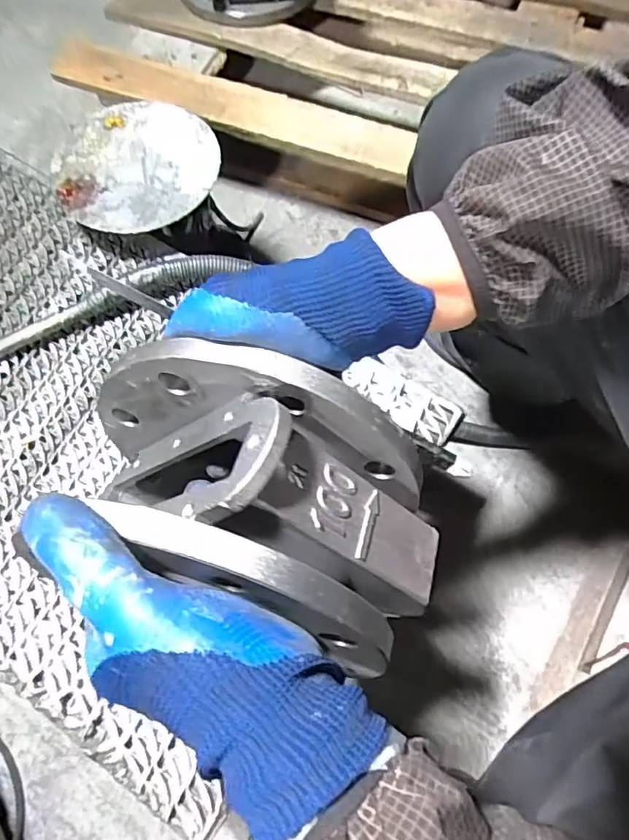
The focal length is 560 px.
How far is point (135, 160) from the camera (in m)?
0.550
